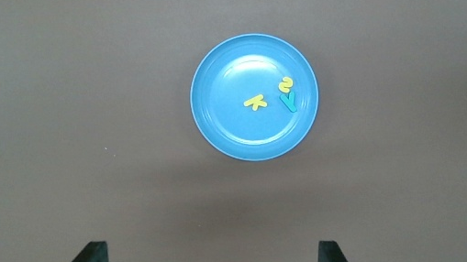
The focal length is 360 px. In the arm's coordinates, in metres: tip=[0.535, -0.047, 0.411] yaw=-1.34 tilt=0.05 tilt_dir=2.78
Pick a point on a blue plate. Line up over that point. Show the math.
Blue plate: pixel (234, 134)
Where the gripper would land: (238, 120)
Error right in the image ≈ -0.006 m
Error up in the image ≈ -0.022 m
Image right, in the arm's axes = (cos(yaw), sin(yaw)) = (cos(-1.34), sin(-1.34)) = (0.229, -0.973)
Image up, in the arm's axes = (-sin(yaw), cos(yaw)) = (0.973, 0.229)
Move = error right × image right + error up × image up = -0.006 × (0.229, -0.973) + (-0.022) × (0.973, 0.229) = (-0.023, 0.001) m
Target = tip + move = (0.535, -0.047) + (-0.023, 0.001) = (0.512, -0.046) m
Distance to move = √((-0.023)² + 0.001²) = 0.023 m
Already lined up (within 0.02 m)? 0.023 ≥ 0.02, so no
